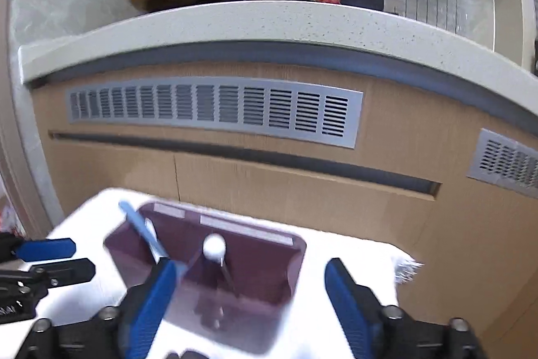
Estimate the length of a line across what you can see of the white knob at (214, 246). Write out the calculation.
True size ≈ 2.6 cm
Edges: (213, 261), (215, 234)
Size in pixels = sqrt((215 - 213)^2 + (261 - 234)^2) = 27 px
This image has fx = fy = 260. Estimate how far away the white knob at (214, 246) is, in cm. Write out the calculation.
Depth = focal length * true size / size in pixels = 260 * 2.6 / 27 = 25.0 cm
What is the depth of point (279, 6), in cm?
24.1
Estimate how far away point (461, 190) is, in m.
0.293
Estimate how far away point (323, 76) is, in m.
0.292
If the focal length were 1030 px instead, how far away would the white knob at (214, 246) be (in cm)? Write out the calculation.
Depth = focal length * true size / size in pixels = 1030 * 2.6 / 27 = 99.2 cm
